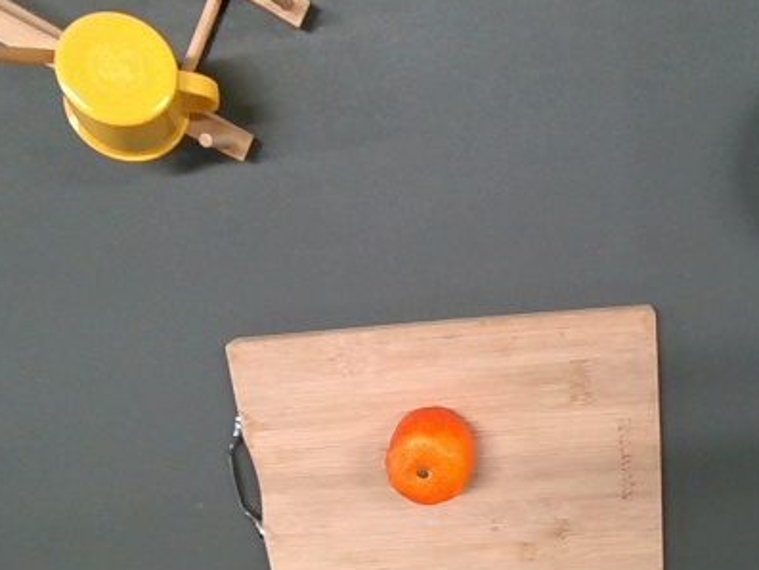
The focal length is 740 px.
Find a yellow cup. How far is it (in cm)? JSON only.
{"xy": [127, 100], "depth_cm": 44.1}
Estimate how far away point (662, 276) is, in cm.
55.1
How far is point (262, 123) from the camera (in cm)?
53.9
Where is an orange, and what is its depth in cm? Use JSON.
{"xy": [429, 456], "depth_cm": 53.3}
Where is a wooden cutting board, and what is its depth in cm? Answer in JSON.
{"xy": [557, 517], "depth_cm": 59.9}
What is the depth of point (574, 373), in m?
0.564
